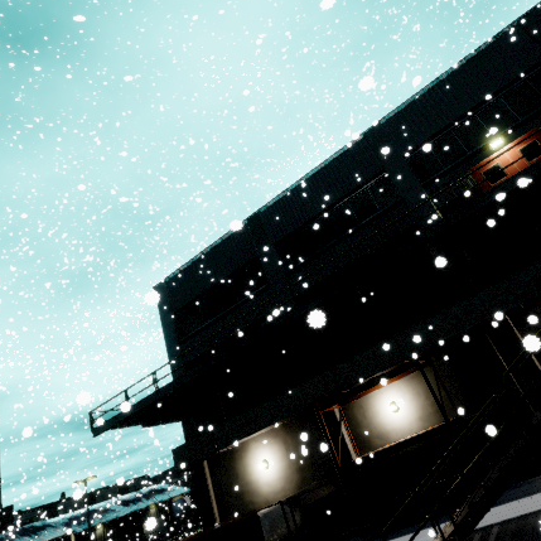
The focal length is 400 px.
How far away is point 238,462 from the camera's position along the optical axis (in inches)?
819

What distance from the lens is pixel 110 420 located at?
21821 mm

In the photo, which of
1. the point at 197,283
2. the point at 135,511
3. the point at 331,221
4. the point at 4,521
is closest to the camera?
the point at 331,221

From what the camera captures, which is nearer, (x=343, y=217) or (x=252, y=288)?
(x=343, y=217)

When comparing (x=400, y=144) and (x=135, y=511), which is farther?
(x=135, y=511)

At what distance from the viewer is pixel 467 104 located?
54.8ft

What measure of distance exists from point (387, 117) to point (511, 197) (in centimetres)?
758

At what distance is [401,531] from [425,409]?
4.28 metres

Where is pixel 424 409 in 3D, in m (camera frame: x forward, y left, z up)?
(16.14, -6.03, -5.29)

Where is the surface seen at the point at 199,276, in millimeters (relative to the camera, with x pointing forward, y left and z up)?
(24536, 4156, -209)

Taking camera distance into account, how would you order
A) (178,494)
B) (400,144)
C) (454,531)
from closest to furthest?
(454,531), (400,144), (178,494)

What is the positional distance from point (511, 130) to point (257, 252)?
13.2 meters

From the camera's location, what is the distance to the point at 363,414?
57.5 ft

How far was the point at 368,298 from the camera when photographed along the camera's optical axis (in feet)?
58.6

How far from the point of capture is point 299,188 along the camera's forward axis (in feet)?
70.0

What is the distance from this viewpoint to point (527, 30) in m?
15.4

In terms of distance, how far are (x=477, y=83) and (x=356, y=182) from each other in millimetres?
6867

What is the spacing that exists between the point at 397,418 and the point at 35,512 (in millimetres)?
65506

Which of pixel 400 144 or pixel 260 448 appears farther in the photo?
pixel 260 448

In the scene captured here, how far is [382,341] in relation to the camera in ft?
52.8

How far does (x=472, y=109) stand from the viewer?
652 inches

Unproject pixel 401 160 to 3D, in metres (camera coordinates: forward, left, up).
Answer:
(17.90, -6.09, 5.15)

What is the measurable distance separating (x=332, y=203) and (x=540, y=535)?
14631 mm
